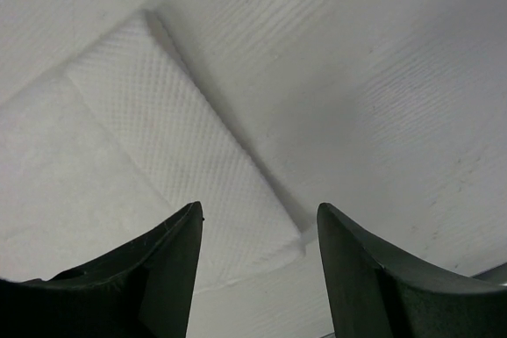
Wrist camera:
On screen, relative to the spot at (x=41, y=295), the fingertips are higher.
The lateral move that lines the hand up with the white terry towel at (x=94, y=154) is 12.7cm left.
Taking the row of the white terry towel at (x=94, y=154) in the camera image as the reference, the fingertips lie below it.
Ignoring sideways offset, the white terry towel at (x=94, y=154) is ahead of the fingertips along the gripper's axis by 9.4cm.
